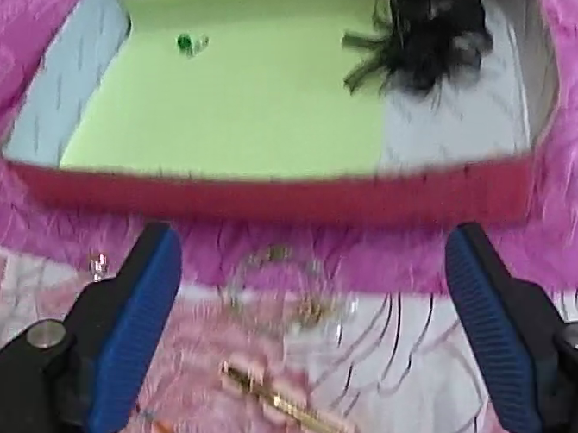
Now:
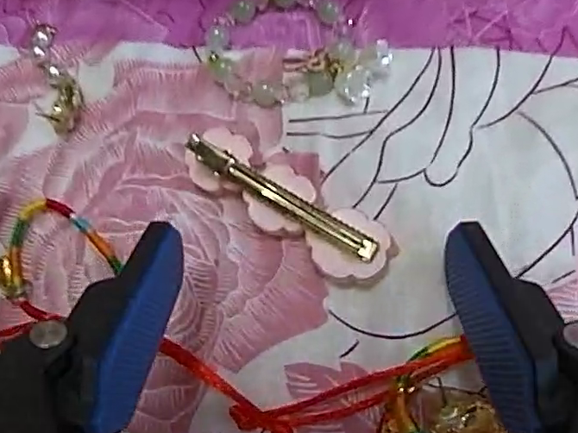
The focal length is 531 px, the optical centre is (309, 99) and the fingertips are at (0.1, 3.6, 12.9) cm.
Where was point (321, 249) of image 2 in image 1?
out of view
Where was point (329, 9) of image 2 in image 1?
[314, 266]
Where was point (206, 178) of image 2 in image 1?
[234, 387]
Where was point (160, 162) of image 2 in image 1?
[200, 374]
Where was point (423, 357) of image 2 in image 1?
out of view
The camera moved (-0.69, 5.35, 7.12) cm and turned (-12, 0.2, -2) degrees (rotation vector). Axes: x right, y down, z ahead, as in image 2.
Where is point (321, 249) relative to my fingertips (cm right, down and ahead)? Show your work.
Match in image 1: out of view, so can't triangulate
Depth by eye ≈ 12.9 cm
Right of the camera ≈ 0.3 cm
Down from the camera ≈ 3.8 cm
Offset = (right, down, depth) - fingertips = (0.3, 3.8, 12.9) - (0.1, 3.6, 12.9) = (0.2, 0.2, 0.0) cm
Between the fingers? yes
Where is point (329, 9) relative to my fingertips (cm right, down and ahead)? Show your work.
Match in image 1: (314, 266)
Lens distortion: small
Without the rotation = (314, 266) rotated by (12, -0.2, 2) degrees = (308, 150)
Parallax in y = 150 - 9 = 141 px
Pixels from centre = 150 - 99 = 51 px
Depth = (focal length * move down - pixels from centre * move ahead) / parallax = (531 * 5.35 - 51 * 7.12) / 141 = (2840.85 - 363.12) / 141 = 2477.73 / 141 = 17.6 cm
Right of the camera = (x - centre x) * depth / focal length = (329 - 309) * 17.6 / 531 = 0.7 cm
Down from the camera = (y - centre y) * depth / focal length = (9 - 99) * 17.6 / 531 = -3.0 cm
Offset = (right, down, depth) - fingertips = (0.7, -3.0, 17.6) - (0.1, 3.6, 12.9) = (0.6, -6.6, 4.7) cm
Between the fingers? no
